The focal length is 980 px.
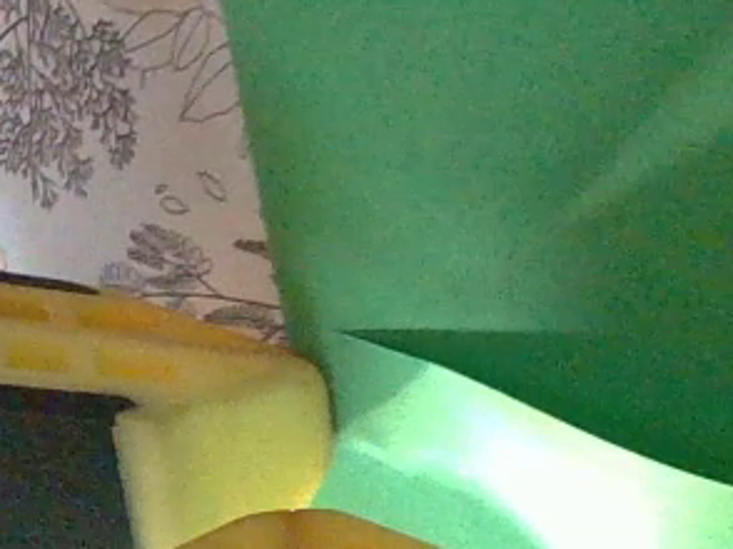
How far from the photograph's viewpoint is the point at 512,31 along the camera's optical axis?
0.324ft

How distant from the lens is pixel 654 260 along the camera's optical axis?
9.8 cm

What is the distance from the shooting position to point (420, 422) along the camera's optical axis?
0.415 ft

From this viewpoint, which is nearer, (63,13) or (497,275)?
(497,275)

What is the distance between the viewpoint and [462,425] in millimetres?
122

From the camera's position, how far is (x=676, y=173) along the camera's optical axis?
93 mm

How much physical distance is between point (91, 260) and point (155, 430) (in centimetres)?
7.2

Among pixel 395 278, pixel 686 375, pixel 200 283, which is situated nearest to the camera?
pixel 686 375

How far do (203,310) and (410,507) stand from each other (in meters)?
0.043

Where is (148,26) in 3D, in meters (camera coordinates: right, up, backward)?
(-0.031, 0.036, -0.135)

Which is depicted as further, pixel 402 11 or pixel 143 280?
pixel 143 280

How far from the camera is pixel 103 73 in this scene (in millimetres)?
146

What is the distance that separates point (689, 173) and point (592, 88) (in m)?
0.012

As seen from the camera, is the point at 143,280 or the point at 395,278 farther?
the point at 143,280

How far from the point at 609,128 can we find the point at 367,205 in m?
0.034

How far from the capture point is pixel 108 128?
150 millimetres

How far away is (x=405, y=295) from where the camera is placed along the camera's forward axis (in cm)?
12.1

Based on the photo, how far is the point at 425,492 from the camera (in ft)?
0.426

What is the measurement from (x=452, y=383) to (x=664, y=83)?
4.6 centimetres

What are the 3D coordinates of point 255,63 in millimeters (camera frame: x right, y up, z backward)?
(-14, 27, -124)

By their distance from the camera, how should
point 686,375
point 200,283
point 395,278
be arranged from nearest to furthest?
point 686,375 < point 395,278 < point 200,283

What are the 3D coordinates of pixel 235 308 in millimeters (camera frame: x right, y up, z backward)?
(-19, -5, -143)

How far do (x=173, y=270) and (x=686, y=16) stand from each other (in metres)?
0.089
